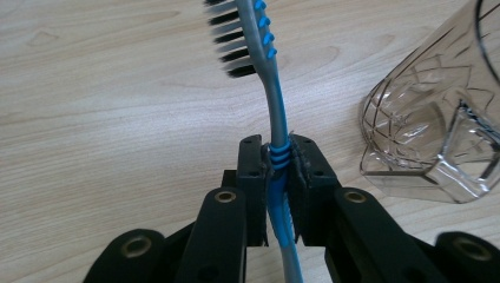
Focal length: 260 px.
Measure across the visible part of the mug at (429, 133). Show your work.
Real span ≈ 8.2 cm
Edge pixels: (429, 37), (429, 199)
Apparent span = 199 - 37 = 162 px
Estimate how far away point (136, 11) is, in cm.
20.1
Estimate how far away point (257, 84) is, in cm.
19.4
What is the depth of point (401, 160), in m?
0.15
